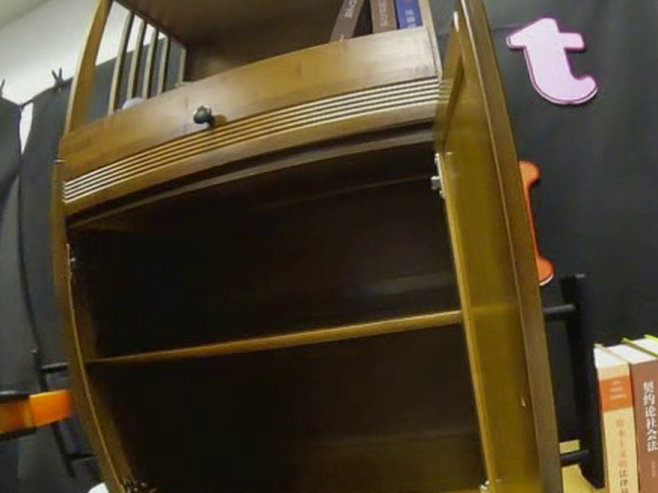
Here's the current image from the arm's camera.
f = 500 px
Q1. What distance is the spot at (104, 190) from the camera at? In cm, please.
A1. Its depth is about 61.4cm.

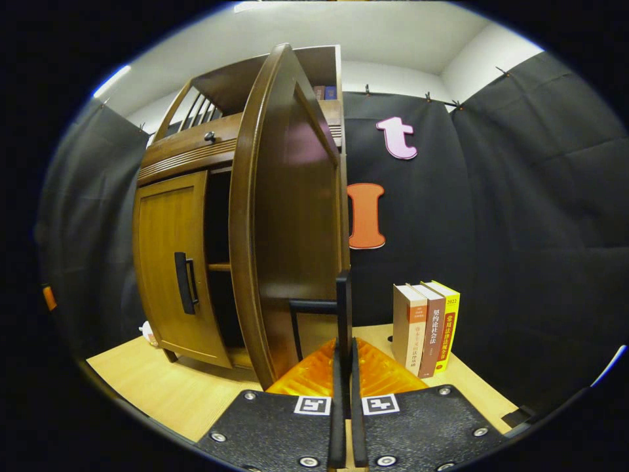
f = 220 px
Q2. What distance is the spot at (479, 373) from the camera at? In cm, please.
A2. Its depth is about 54.5cm.

